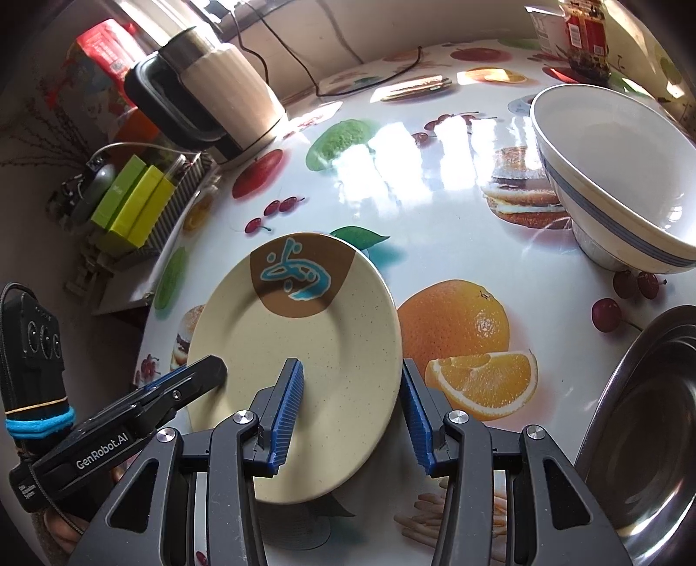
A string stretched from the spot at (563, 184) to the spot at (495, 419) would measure 10.2 cm.
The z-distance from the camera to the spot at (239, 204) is 28.0 cm.
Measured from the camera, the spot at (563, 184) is 6.7 cm away.
